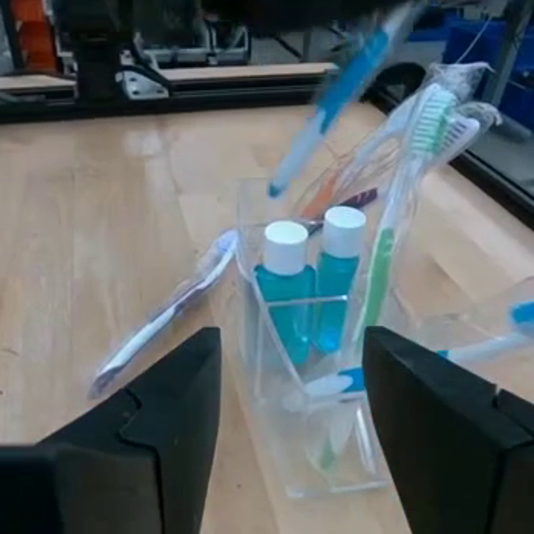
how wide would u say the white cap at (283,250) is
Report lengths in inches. The white cap at (283,250): about 0.8in.
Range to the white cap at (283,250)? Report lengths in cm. Looks like 24.1cm.
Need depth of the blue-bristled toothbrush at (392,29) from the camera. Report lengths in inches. Maybe 9.1in.
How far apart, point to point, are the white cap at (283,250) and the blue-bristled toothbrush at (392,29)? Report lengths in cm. It comes to 11.6cm.
